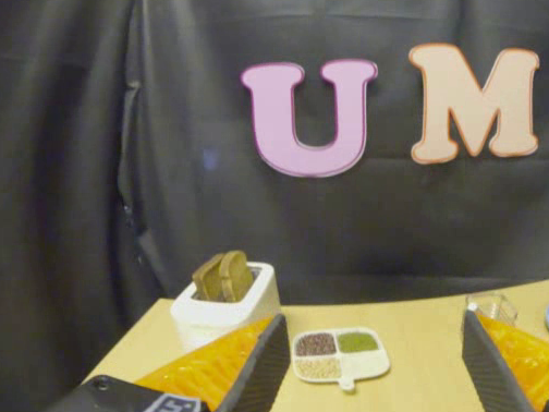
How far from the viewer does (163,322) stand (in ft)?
2.23

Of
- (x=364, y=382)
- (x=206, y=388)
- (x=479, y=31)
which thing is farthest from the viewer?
(x=479, y=31)

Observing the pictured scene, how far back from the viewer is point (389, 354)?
519 mm

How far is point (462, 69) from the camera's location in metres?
0.66

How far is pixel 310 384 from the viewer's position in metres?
0.48

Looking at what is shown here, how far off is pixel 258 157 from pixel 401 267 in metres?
0.44

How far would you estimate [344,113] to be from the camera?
2.401 ft

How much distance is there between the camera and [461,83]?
670 millimetres

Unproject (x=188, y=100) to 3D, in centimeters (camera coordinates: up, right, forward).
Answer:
(26.3, -20.9, 77.6)

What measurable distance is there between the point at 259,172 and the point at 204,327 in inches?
17.38

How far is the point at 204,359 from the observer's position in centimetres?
11.3

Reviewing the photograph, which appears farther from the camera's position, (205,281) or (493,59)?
(493,59)

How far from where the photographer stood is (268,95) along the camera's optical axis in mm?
750

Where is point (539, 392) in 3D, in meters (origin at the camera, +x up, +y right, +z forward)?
(-0.063, 0.065, 0.065)

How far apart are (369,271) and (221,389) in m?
0.76

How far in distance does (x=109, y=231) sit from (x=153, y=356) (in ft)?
1.24

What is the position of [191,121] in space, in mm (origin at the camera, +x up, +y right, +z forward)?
(211, -200, 787)

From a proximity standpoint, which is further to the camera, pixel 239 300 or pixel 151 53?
pixel 151 53

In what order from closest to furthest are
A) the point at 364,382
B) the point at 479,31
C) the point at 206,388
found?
the point at 206,388
the point at 364,382
the point at 479,31

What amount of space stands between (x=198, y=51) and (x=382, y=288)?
2.523 feet

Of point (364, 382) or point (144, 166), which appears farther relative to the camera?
point (144, 166)

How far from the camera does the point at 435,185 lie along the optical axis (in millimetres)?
735

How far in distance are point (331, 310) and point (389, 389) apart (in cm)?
26.1
